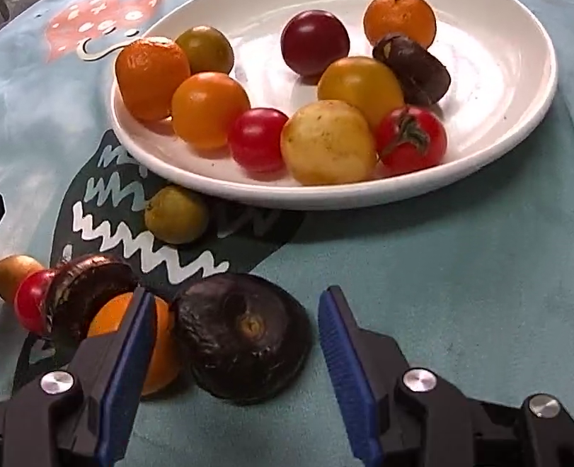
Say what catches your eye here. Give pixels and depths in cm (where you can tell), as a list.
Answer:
- white plate (516,125)
- yellow-green fruit (176,215): 17.8 cm

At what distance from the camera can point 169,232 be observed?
18.1 cm

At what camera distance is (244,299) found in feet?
0.459

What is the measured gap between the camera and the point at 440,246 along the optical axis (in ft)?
0.538

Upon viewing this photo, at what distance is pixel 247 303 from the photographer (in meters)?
0.139

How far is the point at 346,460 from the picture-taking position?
12.4cm

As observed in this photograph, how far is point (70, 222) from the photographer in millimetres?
218

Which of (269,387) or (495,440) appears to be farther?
(269,387)

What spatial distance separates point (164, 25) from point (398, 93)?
0.186 m

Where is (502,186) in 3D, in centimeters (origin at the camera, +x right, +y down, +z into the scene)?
(9.6, -1.9, 17.5)

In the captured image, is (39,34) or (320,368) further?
(39,34)

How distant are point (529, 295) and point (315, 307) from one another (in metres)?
0.081

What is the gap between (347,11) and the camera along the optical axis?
0.282 meters

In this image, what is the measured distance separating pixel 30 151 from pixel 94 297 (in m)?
0.187

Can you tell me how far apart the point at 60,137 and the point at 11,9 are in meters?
1.085

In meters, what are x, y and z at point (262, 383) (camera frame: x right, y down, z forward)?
(-0.007, 0.047, 0.130)

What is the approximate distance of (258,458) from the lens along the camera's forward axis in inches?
5.12

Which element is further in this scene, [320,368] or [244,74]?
[244,74]
